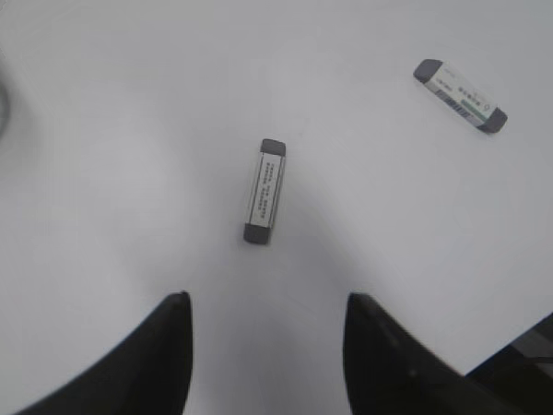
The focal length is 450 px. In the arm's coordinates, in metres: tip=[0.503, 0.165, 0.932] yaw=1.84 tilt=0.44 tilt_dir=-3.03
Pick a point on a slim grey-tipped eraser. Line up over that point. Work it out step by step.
Slim grey-tipped eraser: pixel (273, 151)
Going straight down, the gripper lands at: (243, 272)
Error right in the picture ≈ 0.016 m
Error up in the picture ≈ 0.074 m
Picture right, in the arm's axes = (cos(yaw), sin(yaw)) = (cos(1.84), sin(1.84)) = (-0.266, 0.964)
Picture up, in the arm's axes = (-sin(yaw), cos(yaw)) = (-0.964, -0.266)
Move = error right × picture right + error up × picture up = 0.016 × (-0.266, 0.964) + 0.074 × (-0.964, -0.266) = (-0.076, -0.004) m
New position = tip + move = (0.503, 0.165) + (-0.076, -0.004) = (0.427, 0.161) m
Distance to move = √((-0.076)² + (-0.004)²) = 0.076 m
Lined up to begin with (within 0.02 m)? 0.076 ≥ 0.02, so no
